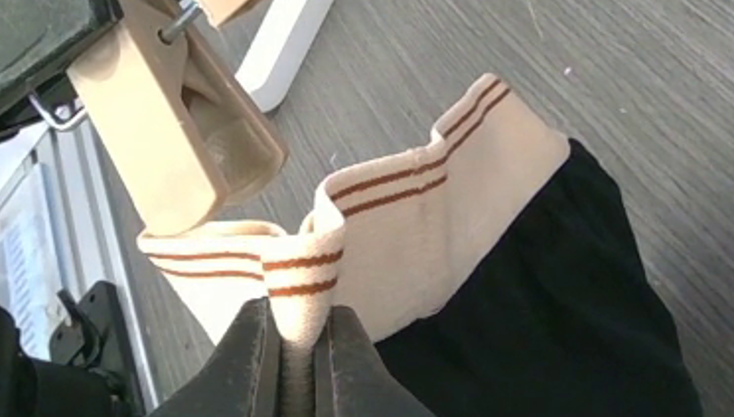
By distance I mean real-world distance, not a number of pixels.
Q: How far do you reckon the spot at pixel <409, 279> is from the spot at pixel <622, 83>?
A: around 223 mm
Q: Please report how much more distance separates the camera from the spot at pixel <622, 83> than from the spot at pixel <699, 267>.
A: around 48 mm
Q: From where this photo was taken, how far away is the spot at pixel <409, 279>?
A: around 169 mm
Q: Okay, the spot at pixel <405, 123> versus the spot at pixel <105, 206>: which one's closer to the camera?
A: the spot at pixel <405, 123>
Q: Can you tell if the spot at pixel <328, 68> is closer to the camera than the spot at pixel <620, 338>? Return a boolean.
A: false
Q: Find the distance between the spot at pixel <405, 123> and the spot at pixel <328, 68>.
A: around 80 mm
